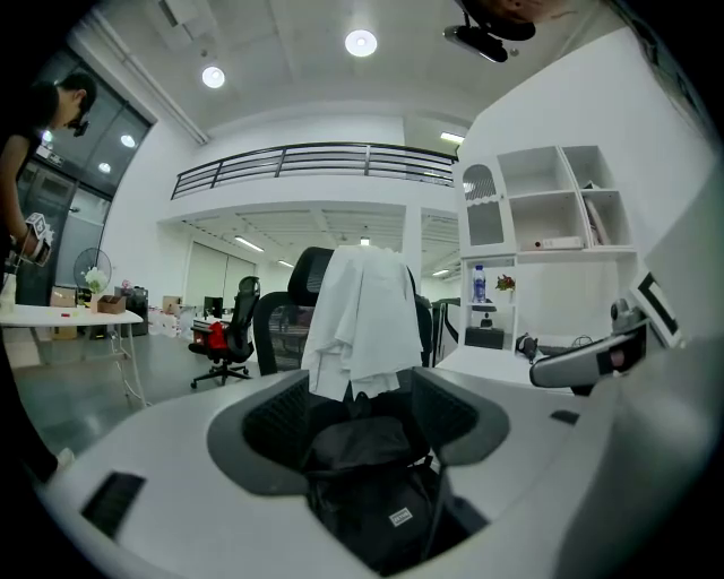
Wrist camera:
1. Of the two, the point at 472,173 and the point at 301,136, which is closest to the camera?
The point at 472,173.
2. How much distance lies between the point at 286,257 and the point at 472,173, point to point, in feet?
16.0 feet.
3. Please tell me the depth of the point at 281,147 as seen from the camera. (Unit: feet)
7.9 feet.
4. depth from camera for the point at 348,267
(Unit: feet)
1.4 feet.
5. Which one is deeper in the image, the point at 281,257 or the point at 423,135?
The point at 281,257.
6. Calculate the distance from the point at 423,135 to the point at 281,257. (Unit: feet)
16.0 feet.
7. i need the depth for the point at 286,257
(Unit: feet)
15.5 feet.
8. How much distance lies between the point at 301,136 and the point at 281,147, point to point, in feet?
1.5 feet.
